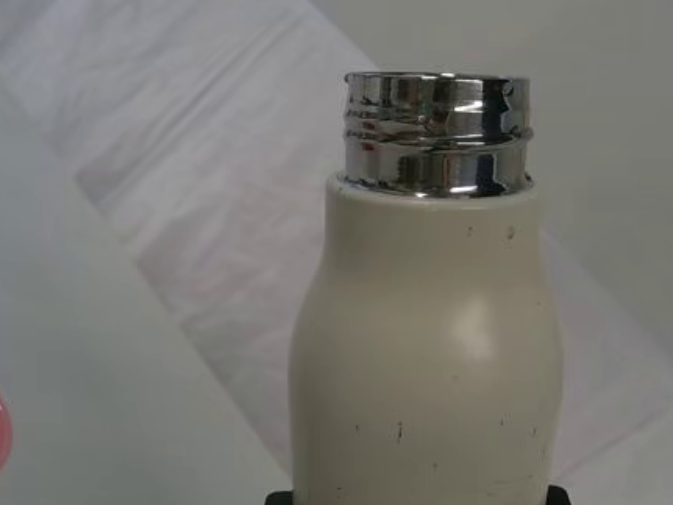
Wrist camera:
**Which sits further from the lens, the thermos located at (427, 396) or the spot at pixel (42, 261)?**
The spot at pixel (42, 261).

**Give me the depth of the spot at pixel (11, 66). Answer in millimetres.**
Roughly 833 millimetres.

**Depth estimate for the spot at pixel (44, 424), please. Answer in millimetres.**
Roughly 360 millimetres.

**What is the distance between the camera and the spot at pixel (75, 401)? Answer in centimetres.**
Roughly 39.8 centimetres.

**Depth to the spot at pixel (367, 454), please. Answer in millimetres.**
Roughly 131 millimetres.

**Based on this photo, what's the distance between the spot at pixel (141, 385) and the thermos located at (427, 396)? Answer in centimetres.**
Roughly 39.0 centimetres.

